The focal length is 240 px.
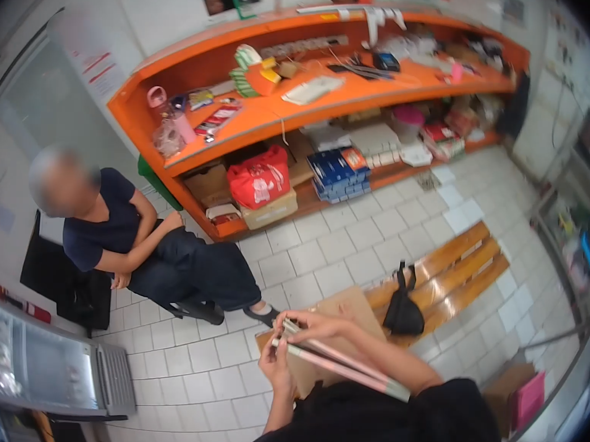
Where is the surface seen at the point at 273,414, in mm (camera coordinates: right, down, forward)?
(-33, 351, 318)

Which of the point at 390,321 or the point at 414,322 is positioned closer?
the point at 414,322

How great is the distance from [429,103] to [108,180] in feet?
6.288

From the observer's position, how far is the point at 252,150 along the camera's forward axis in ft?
4.207

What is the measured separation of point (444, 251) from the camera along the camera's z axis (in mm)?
837

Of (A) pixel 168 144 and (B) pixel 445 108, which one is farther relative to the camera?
(B) pixel 445 108

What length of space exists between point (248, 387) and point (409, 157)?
1699 mm

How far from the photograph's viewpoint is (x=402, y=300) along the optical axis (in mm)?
702

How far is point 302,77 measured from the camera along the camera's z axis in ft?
3.531

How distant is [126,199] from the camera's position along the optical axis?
0.701 meters

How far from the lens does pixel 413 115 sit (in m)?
1.381

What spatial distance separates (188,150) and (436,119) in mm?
1611

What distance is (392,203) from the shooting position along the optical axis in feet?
4.670

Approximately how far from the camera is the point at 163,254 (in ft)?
2.509

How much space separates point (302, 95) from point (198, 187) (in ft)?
2.362

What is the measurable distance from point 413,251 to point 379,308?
0.647 metres

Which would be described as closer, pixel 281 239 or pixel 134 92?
pixel 134 92

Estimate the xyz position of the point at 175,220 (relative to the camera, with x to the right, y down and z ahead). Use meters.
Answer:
(-0.464, -0.006, 0.832)

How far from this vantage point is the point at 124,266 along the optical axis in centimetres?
68.0

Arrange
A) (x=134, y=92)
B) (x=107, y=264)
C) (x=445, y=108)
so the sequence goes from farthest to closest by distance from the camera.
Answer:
(x=445, y=108) > (x=134, y=92) > (x=107, y=264)

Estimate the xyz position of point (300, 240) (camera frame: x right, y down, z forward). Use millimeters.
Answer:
(32, 119, 1427)

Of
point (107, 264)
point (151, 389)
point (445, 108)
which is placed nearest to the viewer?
point (107, 264)

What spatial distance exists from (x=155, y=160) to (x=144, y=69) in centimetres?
47.8
